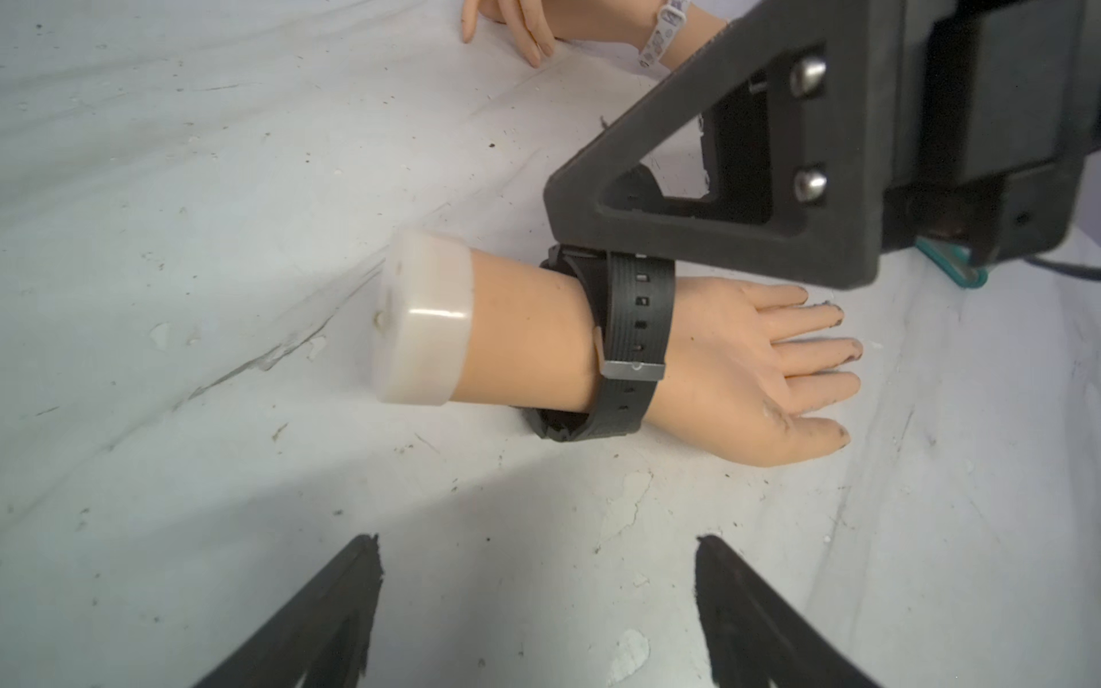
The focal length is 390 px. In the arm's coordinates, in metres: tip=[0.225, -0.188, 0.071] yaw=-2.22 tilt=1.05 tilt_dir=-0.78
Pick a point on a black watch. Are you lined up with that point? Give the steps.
Black watch: at (628, 282)
Where the gripper would land if lowered straight down: (507, 572)
Error right in the picture ≈ 0.020 m
Error up in the picture ≈ 0.066 m
Picture right, in the arm's axes = (cos(yaw), sin(yaw)) = (cos(-2.22), sin(-2.22)) = (-0.605, -0.797)
Picture up, in the arm's axes = (-sin(yaw), cos(yaw)) = (0.797, -0.605)
Move = error right * picture right + error up * picture up = 0.020 * (-0.605, -0.797) + 0.066 * (0.797, -0.605) = (0.041, -0.056) m
Goal = tip + move = (0.225, -0.188) + (0.041, -0.056) = (0.266, -0.244) m
Distance to move = sqrt(0.041^2 + (-0.056)^2) = 0.069 m
Lined up (within 0.02 m)? 0.069 >= 0.02, so no
